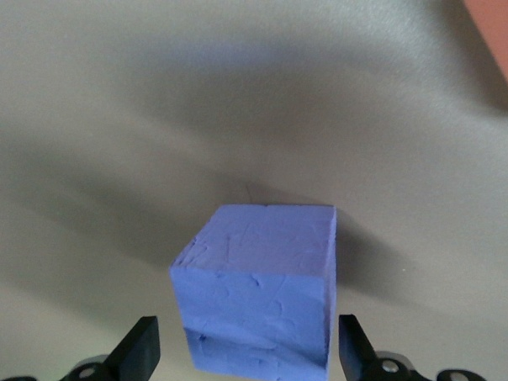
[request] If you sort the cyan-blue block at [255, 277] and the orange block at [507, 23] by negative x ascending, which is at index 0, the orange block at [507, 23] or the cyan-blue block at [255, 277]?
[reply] the orange block
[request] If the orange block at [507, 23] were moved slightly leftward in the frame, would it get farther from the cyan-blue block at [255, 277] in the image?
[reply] no
